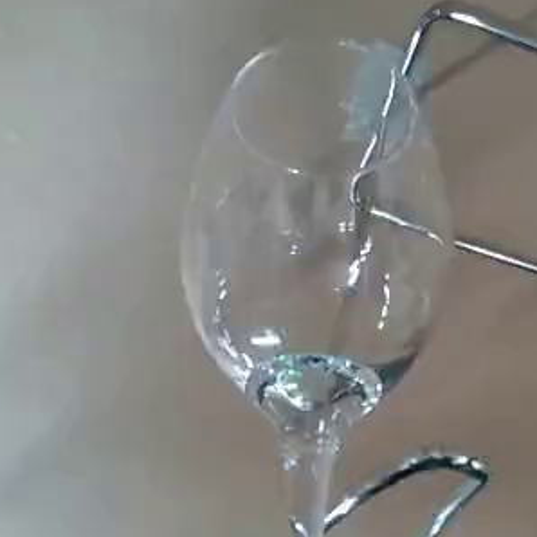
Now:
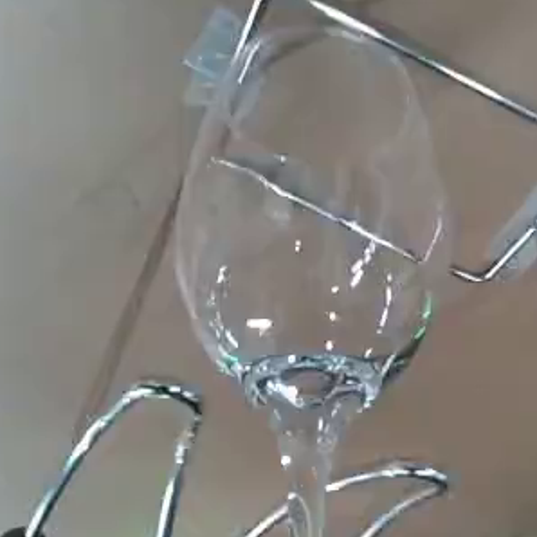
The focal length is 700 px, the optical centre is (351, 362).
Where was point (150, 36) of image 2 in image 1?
[305, 83]
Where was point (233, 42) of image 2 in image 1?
[391, 78]
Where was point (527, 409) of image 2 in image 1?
out of view
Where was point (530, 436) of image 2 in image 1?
out of view
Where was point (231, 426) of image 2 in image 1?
[378, 477]
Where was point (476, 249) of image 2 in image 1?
out of view
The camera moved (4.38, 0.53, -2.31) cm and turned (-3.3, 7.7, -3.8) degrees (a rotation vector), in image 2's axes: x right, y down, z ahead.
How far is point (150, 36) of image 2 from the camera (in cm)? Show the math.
Match in image 1: (305, 83)
Lens distortion: small
With the camera's turn undone = (305, 83) rotated by (3.3, -7.7, 3.8) degrees = (228, 24)
Parallax in x = 228 - 150 = 78 px
Pixels from centre = 228 - 351 = -123 px
Depth = (focal length * move right - pixels from centre * move ahead) / parallax = (700 * 4.38 - (-123) * (-2.31)) / 78 = (3066 - 284.13) / 78 = 2781.87 / 78 = 35.7 cm
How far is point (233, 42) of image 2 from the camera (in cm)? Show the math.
Match in image 1: (391, 78)
Lens distortion: small
With the camera's turn undone = (391, 78) rotated by (3.3, -7.7, 3.8) degrees = (317, 30)
Parallax in x = 317 - 233 = 84 px
Pixels from centre = 317 - 351 = -34 px
Depth = (focal length * move right - pixels from centre * move ahead) / parallax = (700 * 4.38 - (-34) * (-2.31)) / 84 = (3066 - 78.54) / 84 = 2987.46 / 84 = 35.6 cm
